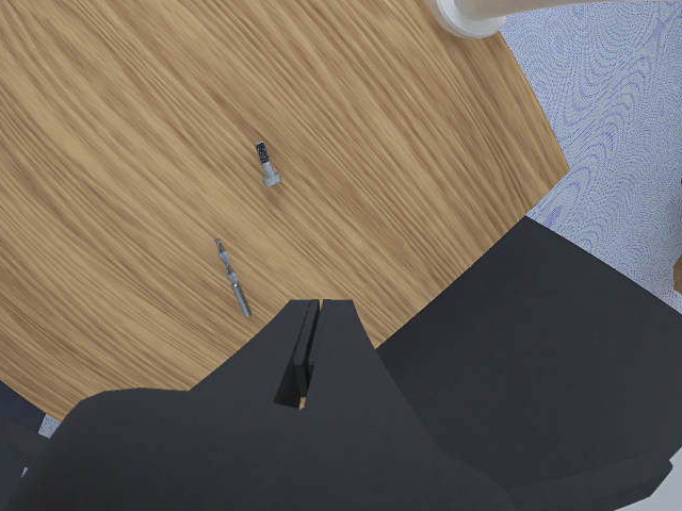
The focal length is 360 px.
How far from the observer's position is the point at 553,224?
4.041ft

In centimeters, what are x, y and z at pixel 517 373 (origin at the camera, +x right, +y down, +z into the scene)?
(29.7, 20.3, 53.7)

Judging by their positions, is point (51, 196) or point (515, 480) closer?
point (51, 196)

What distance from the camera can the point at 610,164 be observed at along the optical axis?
1.169 m

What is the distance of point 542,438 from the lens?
1.412 feet

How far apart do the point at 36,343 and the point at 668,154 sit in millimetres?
2327

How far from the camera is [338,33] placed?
0.988ft

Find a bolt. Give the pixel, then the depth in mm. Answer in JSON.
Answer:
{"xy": [268, 166], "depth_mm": 333}

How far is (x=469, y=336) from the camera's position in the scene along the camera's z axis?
663 millimetres

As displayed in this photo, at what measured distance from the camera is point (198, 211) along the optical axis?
35.1 centimetres

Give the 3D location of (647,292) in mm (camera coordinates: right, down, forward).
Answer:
(497, 61, 433)

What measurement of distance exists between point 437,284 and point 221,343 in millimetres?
285

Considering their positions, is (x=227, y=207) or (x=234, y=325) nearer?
(x=227, y=207)

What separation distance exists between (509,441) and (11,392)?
67.31 inches

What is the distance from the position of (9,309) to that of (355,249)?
0.481 meters

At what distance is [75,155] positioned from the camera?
0.295 m

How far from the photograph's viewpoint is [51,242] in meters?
0.324
